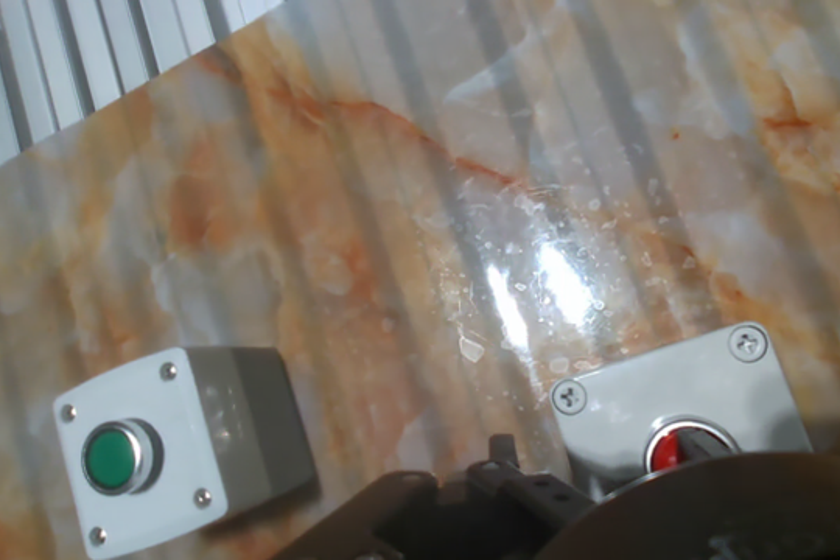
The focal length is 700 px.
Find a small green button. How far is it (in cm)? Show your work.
Location: (111, 453)
Edges: (110, 428), (110, 490)
Size in the image = 490 - 428 = 62 px
Actual size ≈ 2.4 cm
Distance = focal length * actual size / size in the image = 700 * 2.4 / 62 = 27.1 cm
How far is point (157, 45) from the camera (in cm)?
39.7
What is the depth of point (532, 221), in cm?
33.4
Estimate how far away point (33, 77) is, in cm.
41.6
